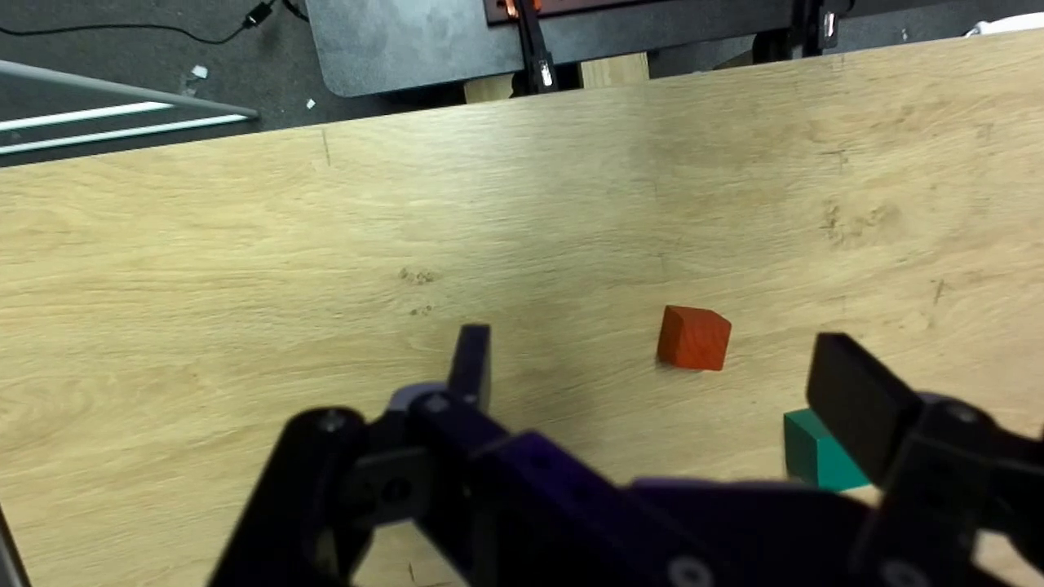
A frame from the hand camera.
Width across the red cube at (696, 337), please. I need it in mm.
52
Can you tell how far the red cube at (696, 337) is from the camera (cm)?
45.8
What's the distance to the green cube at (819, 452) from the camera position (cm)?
47.8
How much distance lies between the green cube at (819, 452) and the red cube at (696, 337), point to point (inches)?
5.6
